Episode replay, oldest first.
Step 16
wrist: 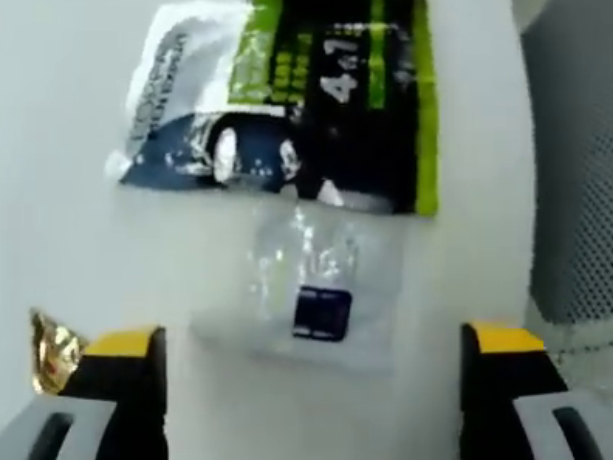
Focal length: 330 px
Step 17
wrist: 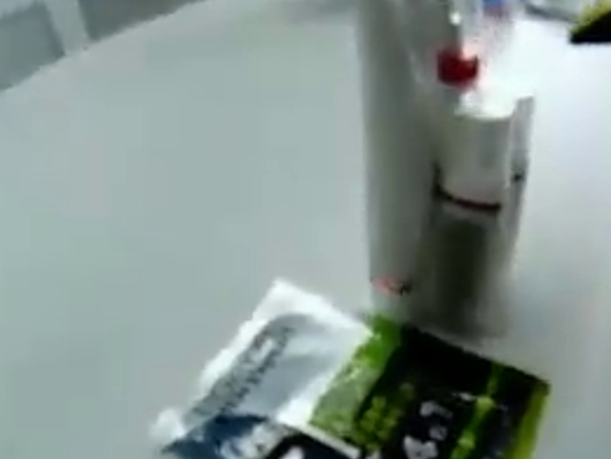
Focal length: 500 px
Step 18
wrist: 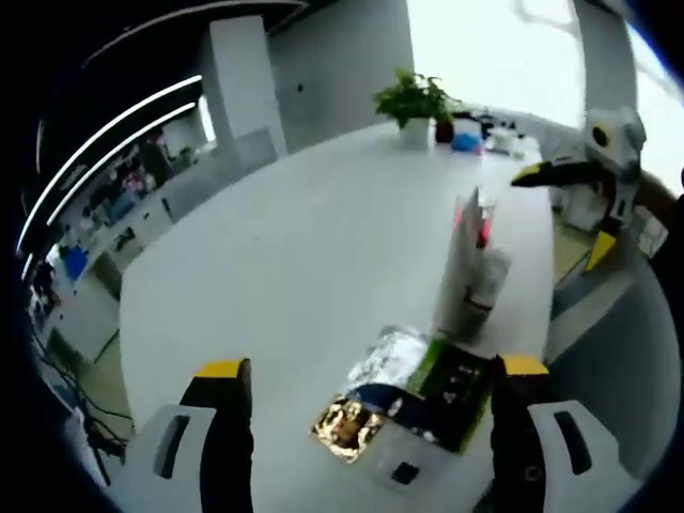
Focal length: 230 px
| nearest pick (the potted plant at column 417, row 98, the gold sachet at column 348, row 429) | The gold sachet |
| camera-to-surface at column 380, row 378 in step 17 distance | 0.225 m |
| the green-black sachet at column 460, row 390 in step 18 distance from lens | 0.205 m |
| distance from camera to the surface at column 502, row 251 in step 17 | 0.224 m |
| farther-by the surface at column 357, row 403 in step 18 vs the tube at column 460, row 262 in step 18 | 0.056 m |
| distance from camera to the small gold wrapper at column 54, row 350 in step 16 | 0.145 m |
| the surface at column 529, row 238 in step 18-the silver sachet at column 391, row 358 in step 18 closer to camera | The silver sachet at column 391, row 358 in step 18 |
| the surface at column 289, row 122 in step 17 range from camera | 0.480 m |
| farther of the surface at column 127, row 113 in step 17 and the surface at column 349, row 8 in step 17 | The surface at column 349, row 8 in step 17 |
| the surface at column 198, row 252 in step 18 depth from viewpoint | 0.493 m |
